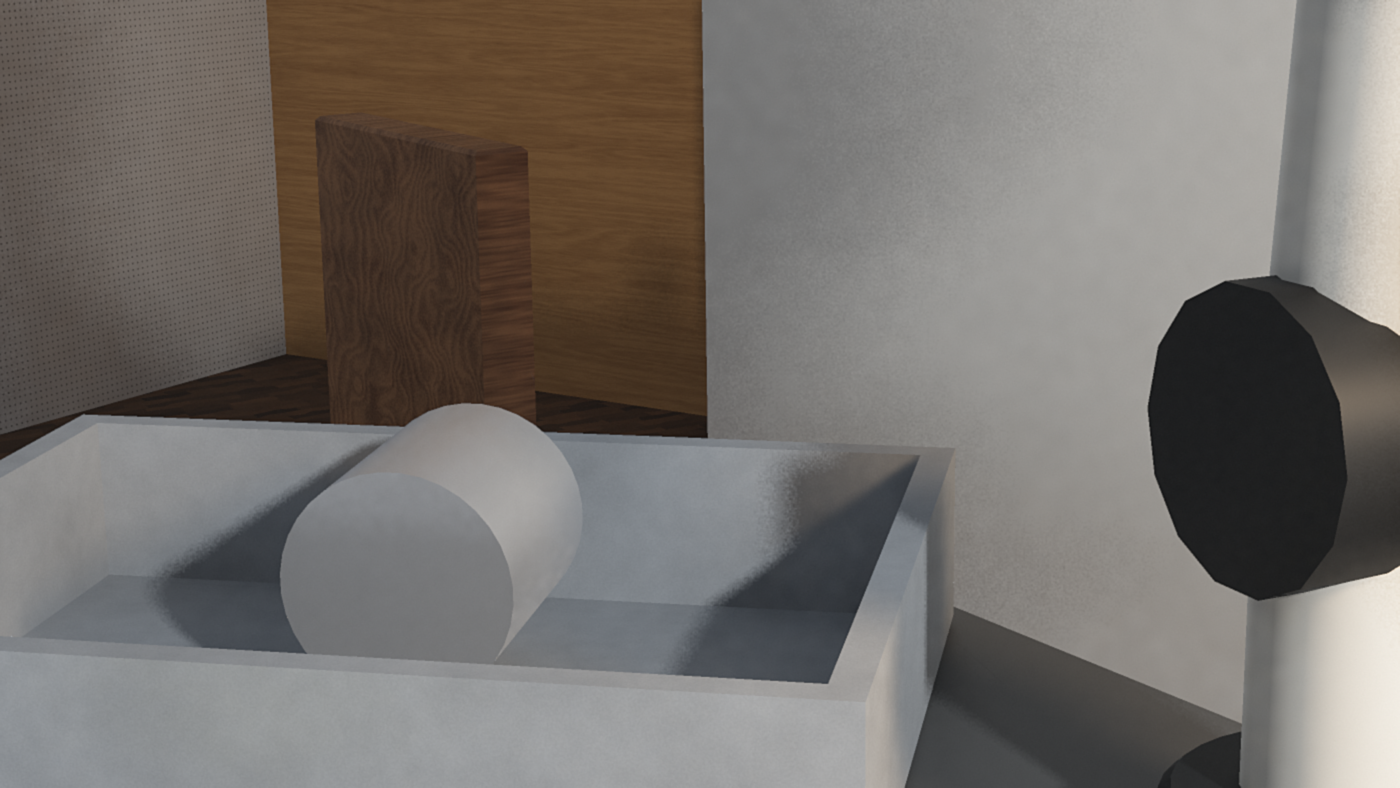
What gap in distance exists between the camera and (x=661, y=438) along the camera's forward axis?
3.358ft

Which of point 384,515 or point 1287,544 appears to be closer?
point 1287,544

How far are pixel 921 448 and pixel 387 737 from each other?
0.329m

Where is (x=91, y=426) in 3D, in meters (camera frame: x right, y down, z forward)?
(-0.274, 0.015, 1.058)

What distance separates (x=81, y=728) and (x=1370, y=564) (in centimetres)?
41.3

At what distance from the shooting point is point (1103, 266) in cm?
105.3

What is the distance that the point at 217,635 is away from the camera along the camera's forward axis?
3.273 ft

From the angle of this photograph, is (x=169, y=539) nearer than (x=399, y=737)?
No

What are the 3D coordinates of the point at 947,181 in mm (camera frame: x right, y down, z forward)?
(120, -103, 1135)

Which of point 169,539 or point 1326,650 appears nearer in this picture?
point 1326,650

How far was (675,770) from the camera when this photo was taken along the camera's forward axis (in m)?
0.734

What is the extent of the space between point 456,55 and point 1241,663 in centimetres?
410.8

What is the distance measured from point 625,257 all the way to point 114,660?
13.423 feet

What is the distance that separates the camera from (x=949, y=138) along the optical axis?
3.704 feet

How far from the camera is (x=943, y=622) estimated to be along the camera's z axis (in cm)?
97.3

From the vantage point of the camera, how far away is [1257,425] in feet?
2.270

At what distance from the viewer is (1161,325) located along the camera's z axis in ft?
3.374
